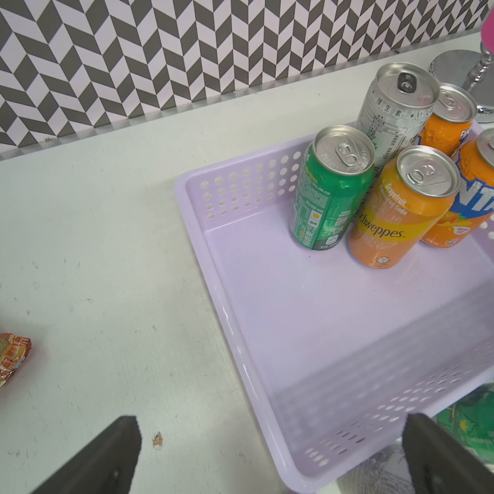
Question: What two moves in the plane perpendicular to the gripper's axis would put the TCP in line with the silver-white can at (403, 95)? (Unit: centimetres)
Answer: 11.9 cm to the right, then 10.3 cm up.

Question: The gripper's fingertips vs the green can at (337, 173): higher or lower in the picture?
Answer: Lower.

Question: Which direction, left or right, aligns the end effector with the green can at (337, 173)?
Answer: Right.

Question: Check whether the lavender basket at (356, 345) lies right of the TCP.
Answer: Yes.

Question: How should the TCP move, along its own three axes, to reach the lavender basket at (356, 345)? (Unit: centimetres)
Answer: 10.1 cm to the right, then 11.2 cm down, then 16.0 cm forward.

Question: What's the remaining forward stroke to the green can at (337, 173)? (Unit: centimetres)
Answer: 18.1 cm.

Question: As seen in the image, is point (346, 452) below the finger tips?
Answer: Yes.

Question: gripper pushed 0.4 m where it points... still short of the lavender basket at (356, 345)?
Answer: No.

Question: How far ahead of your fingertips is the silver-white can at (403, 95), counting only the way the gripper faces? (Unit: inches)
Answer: 8.0 in.

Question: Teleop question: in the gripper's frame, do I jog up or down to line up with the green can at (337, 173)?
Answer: Up.

